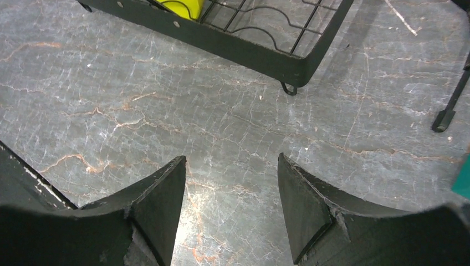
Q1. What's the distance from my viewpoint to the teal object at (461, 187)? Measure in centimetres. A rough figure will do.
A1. I'd say 21 centimetres.

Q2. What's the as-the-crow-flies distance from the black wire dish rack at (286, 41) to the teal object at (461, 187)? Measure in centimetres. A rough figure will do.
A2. It's about 23 centimetres.

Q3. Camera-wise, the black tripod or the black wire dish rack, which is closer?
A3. That's the black tripod.

